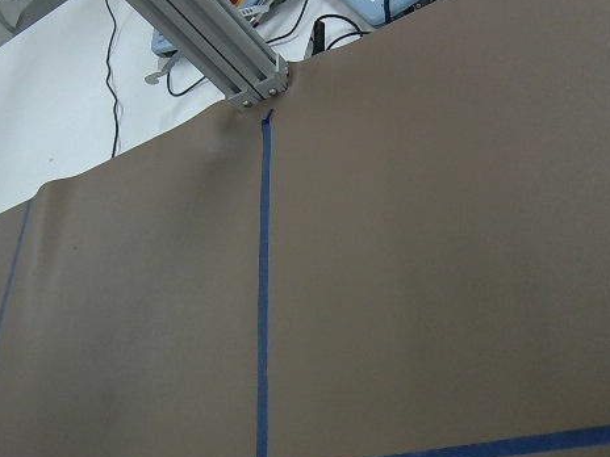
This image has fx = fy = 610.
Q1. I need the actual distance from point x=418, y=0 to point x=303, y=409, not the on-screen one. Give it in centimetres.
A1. 48.6 cm.

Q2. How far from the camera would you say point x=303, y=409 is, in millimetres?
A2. 448 mm.

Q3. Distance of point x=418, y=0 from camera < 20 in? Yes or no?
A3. No.

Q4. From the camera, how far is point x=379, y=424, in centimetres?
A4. 41.0 cm.

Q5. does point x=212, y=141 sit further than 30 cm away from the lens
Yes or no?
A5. Yes.

